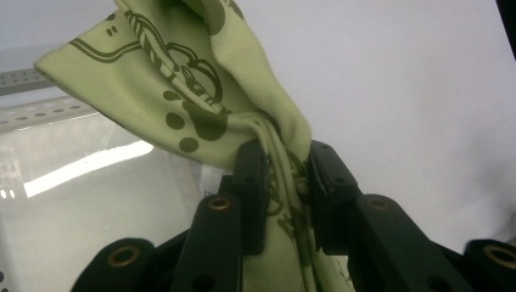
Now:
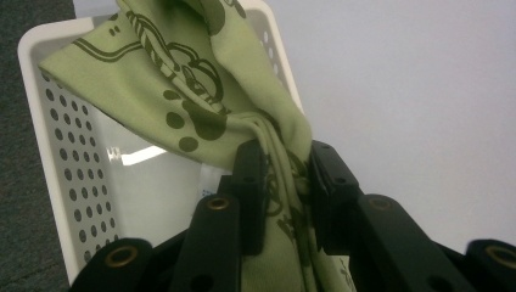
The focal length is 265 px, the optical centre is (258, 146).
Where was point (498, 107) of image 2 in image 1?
[391, 134]
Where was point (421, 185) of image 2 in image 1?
hidden
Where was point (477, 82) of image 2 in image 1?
[373, 112]
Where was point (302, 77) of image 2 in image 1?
hidden
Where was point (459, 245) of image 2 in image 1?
hidden
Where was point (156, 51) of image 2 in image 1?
moved
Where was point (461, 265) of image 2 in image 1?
on the gripper
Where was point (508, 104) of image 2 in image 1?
[399, 130]
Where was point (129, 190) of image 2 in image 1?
[24, 238]
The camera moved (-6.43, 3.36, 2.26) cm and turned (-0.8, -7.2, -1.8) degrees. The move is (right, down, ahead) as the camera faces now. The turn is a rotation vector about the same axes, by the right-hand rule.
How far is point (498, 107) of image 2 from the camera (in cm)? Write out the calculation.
Same point in image 1: (391, 134)
Lens distortion: small
Without the rotation = (391, 134) rotated by (0.8, 7.2, 1.8) degrees = (436, 134)
Shift in x = 436 - 498 = -62 px
Pixels from centre = 436 - 258 = 178 px
Depth = (focal length * move right - pixels from centre * move ahead) / shift = (265 * (-6.43) - 178 * 2.26) / (-62) = (-1703.95 - 402.28) / (-62) = -2106.23 / (-62) = 34.0 cm
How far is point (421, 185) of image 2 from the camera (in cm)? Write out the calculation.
Same point in image 1: hidden, so can't triangulate
Depth by eye ~ 30.5 cm
